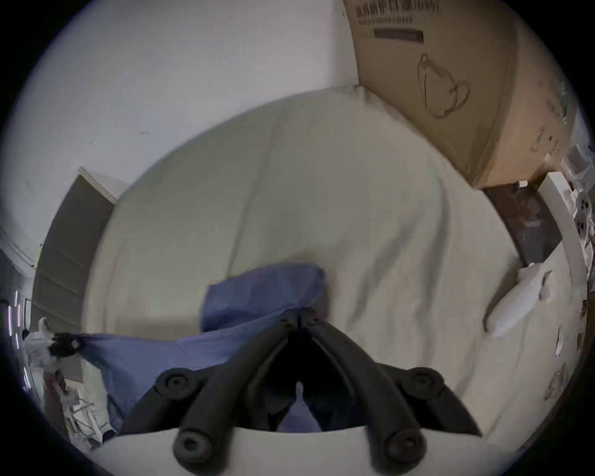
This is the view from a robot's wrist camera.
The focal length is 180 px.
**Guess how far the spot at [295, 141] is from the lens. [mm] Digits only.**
334

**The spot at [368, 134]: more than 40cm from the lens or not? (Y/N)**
N

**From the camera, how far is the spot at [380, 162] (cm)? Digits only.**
24.8

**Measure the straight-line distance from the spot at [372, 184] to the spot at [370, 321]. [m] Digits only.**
0.183

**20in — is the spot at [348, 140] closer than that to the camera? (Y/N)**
Y

